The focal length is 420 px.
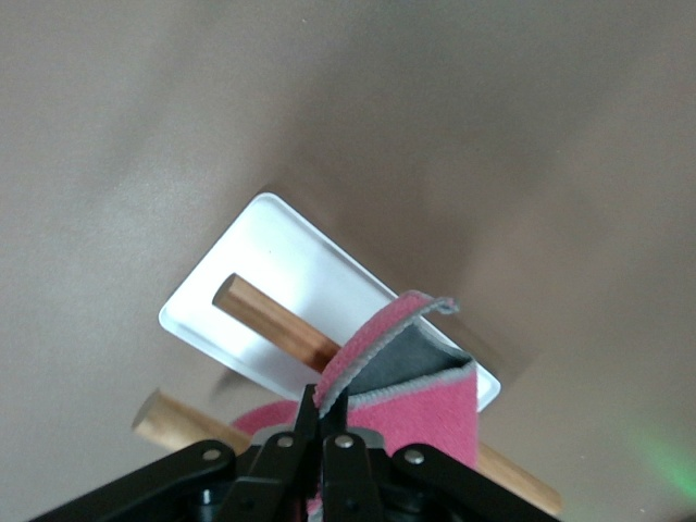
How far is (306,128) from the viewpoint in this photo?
24.1 centimetres

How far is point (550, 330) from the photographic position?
1.099 feet

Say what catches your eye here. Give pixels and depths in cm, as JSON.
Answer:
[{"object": "white tray", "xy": [278, 266], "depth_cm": 26.3}, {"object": "cloth", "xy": [430, 419], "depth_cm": 19.0}]

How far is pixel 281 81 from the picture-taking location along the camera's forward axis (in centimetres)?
23.0

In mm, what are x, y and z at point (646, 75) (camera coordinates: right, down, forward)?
(194, -125, 274)

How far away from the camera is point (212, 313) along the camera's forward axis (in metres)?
0.265

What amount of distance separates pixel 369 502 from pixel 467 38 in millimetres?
247

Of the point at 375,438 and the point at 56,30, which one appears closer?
the point at 375,438

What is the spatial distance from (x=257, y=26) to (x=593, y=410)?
1.330 ft

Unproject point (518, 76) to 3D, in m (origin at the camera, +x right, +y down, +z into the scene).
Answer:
(0.102, -0.116, 0.257)

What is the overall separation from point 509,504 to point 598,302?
0.294 meters

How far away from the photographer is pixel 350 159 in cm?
25.3

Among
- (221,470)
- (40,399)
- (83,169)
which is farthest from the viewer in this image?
(40,399)

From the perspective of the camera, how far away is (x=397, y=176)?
26.3 cm

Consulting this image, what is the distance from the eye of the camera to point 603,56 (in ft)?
0.863

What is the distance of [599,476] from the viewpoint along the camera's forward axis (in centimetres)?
41.7

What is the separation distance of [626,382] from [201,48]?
16.65 inches

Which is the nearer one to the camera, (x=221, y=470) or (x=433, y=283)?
(x=221, y=470)
